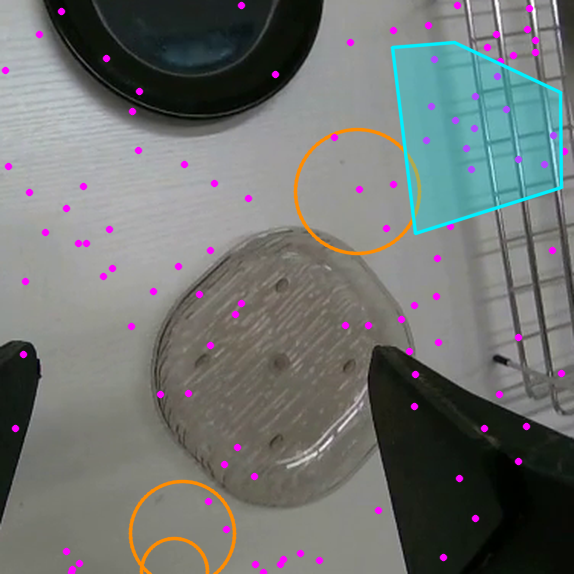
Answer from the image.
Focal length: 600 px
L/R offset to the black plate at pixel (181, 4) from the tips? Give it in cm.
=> left 1.7
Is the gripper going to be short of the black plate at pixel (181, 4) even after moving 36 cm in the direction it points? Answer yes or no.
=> No.
